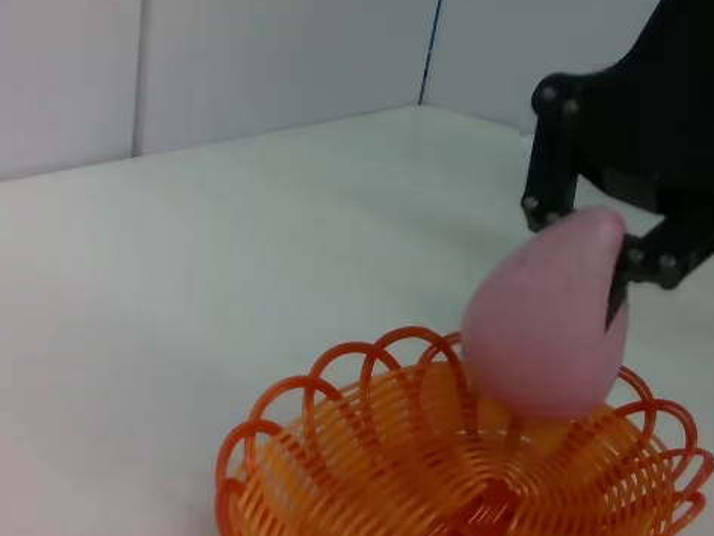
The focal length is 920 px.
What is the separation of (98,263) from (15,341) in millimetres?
88

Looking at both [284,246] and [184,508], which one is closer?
[184,508]

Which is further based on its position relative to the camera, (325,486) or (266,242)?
(266,242)

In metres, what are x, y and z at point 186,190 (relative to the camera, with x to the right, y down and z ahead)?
(-0.106, -0.048, 0.578)

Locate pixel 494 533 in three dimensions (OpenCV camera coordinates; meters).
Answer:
(0.045, 0.087, 0.299)

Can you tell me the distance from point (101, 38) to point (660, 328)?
1.158ft

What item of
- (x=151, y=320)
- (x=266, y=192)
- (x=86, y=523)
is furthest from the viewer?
(x=266, y=192)

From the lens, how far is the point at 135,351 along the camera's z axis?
38.7cm

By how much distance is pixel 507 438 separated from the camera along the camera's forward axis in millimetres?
334

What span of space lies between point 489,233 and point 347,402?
28.4 cm

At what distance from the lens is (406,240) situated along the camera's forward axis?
555 millimetres

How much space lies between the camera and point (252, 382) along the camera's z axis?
37.6cm

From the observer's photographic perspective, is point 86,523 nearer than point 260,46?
Yes

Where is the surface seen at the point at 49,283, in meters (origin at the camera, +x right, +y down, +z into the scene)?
(-0.142, 0.007, 0.433)

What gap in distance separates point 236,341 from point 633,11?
1.837 feet

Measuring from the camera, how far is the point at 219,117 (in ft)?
2.128

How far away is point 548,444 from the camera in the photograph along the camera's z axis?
1.079ft

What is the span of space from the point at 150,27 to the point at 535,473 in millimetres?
377

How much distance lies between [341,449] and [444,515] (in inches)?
1.67

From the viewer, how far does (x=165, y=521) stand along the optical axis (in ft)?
0.966

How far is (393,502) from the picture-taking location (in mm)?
306

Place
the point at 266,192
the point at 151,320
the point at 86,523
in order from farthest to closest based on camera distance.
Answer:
1. the point at 266,192
2. the point at 151,320
3. the point at 86,523

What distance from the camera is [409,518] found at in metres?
0.300
